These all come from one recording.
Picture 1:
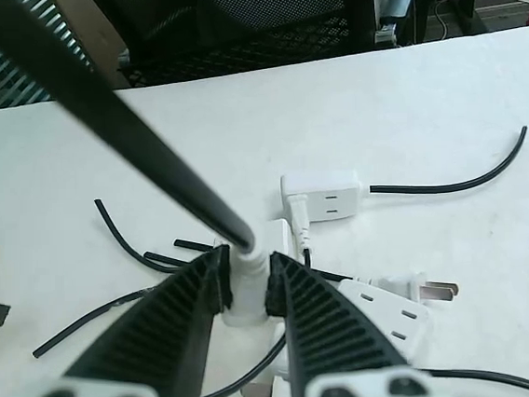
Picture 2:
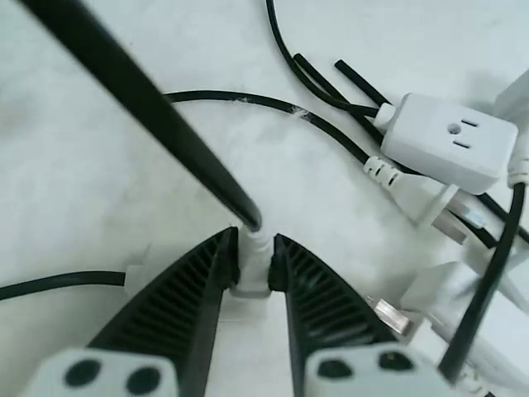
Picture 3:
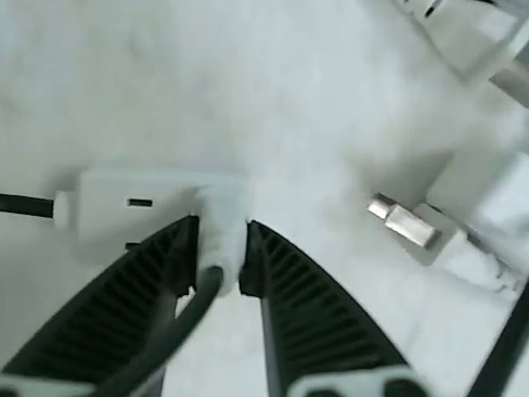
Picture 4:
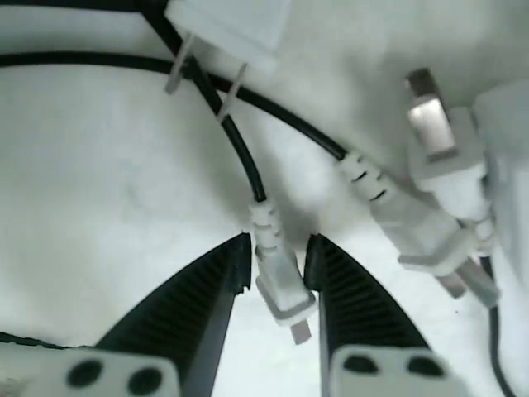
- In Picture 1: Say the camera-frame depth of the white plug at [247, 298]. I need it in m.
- Around 0.126 m.
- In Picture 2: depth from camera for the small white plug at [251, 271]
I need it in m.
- It's roughly 0.125 m from the lens.
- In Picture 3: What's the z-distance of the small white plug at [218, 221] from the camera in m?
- The camera is 0.130 m from the small white plug at [218, 221].
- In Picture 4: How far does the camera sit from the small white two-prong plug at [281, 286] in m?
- Looks like 0.120 m.
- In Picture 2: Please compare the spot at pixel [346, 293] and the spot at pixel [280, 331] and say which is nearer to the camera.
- That's the spot at pixel [346, 293].
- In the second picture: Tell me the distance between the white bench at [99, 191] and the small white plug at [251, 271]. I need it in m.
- roughly 0.089 m
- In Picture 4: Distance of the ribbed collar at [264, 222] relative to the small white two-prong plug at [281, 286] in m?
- It's about 0.022 m.
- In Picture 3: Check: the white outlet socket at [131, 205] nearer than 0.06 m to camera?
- No
